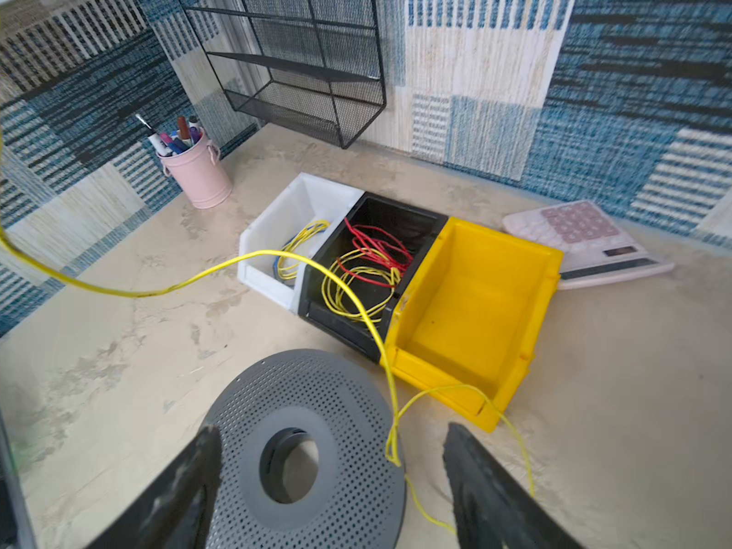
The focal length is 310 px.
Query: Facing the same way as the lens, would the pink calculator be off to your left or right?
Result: right
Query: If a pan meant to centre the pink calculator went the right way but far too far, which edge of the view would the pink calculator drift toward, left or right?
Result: left
